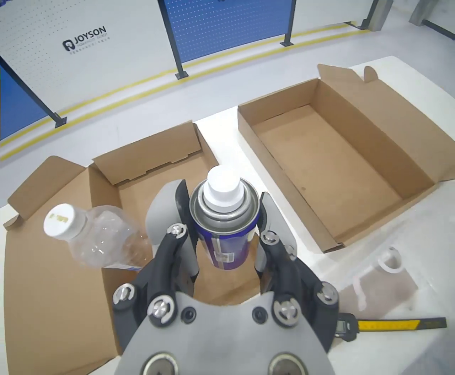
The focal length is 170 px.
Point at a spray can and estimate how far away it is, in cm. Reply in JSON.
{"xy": [225, 202], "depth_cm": 9.4}
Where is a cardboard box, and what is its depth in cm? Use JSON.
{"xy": [351, 154], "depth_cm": 35.5}
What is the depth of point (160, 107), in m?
1.740
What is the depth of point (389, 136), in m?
0.291
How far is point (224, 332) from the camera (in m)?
0.055
